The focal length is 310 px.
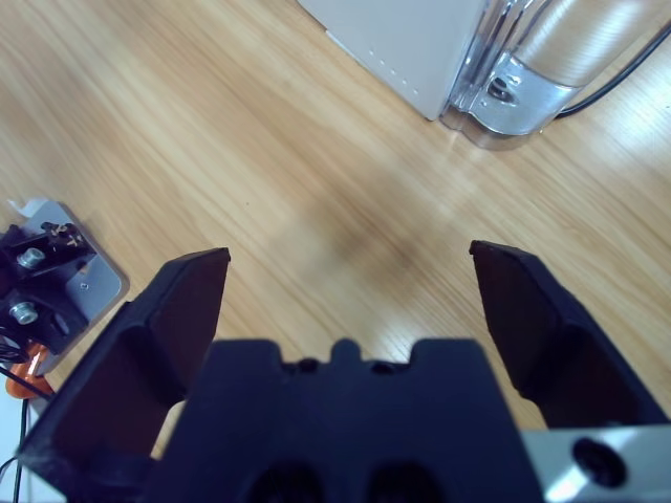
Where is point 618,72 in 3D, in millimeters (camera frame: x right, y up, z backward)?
(227, 161, -249)

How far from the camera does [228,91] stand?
0.272 metres

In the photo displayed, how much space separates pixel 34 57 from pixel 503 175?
45.9cm

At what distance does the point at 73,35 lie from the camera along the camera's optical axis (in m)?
0.290

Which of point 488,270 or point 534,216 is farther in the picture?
point 534,216

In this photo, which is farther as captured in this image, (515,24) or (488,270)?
(515,24)

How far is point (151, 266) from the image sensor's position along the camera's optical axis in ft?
0.845

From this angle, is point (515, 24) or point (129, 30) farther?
point (129, 30)

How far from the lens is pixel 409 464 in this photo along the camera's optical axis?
0.144 ft

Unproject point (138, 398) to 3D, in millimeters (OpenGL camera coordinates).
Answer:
(-51, -33, -77)

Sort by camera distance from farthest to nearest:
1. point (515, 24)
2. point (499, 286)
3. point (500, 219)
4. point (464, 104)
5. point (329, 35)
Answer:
point (329, 35)
point (500, 219)
point (464, 104)
point (515, 24)
point (499, 286)

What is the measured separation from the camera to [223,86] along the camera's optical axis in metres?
0.273

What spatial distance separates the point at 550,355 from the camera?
0.081 meters

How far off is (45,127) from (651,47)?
54.1 centimetres

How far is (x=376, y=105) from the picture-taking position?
0.261 metres

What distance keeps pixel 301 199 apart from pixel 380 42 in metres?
0.128

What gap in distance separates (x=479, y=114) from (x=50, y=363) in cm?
38.4

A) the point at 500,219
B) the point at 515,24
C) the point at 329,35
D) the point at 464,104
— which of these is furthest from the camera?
the point at 329,35

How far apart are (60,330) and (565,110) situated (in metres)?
0.441

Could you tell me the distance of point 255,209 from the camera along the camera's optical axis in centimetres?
25.8

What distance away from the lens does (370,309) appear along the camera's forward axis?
0.794ft

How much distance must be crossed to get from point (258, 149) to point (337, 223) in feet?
0.308

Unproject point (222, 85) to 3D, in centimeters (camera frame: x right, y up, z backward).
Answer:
(-10.7, 15.9, -27.3)
